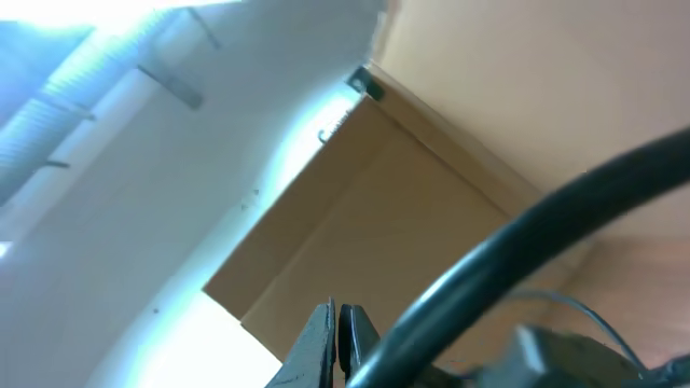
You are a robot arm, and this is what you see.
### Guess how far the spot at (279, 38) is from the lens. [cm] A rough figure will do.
Somewhere near 245 cm.

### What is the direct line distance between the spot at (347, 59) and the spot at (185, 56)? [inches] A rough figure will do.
Roughly 44 in.

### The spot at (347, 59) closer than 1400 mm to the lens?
No.

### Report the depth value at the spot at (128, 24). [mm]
Somewhere near 1651 mm.

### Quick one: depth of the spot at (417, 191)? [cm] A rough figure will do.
Roughly 95 cm from the viewpoint.

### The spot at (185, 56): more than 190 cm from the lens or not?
Yes.

